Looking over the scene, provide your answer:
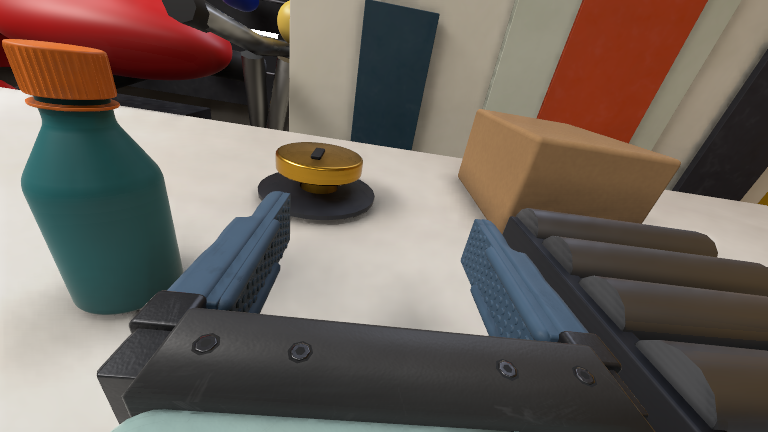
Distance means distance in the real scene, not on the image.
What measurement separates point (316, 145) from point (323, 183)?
0.084 meters

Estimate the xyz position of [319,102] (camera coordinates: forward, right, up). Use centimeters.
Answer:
(88.7, -19.9, 35.1)

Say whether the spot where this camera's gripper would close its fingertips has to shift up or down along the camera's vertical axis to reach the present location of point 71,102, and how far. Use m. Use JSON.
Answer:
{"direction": "up", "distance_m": 0.058}

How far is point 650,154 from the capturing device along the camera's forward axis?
0.970 ft

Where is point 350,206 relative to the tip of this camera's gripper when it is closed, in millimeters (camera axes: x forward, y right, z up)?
(167, -36, 18)

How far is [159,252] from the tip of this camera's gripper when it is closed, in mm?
137

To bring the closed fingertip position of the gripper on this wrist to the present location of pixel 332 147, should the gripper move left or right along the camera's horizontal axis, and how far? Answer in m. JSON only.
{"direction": "left", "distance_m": 0.064}

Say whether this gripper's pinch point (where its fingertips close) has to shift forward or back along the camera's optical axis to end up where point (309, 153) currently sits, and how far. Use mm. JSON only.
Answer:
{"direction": "forward", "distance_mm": 175}

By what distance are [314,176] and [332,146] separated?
87 mm

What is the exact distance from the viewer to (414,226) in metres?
0.331

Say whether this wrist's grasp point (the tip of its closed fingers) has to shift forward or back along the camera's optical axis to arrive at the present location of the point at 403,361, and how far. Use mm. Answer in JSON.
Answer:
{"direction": "back", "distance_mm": 95}

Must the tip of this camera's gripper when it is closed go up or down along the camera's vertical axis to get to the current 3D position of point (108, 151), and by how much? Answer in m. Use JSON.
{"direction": "up", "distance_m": 0.039}

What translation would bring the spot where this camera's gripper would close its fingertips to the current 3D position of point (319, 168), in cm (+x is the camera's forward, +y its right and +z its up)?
(14.1, -6.5, 5.6)

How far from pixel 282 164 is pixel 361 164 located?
0.283 feet

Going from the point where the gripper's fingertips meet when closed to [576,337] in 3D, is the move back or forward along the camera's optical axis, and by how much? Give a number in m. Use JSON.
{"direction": "back", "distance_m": 0.070}

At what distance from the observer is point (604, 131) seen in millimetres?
919

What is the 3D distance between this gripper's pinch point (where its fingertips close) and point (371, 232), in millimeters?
151

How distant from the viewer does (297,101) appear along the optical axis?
0.884 metres

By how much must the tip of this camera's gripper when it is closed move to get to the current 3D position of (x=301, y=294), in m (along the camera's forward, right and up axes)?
(0.058, -0.059, -0.051)

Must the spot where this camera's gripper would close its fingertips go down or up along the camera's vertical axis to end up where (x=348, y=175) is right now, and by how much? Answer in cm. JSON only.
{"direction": "up", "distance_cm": 5.1}
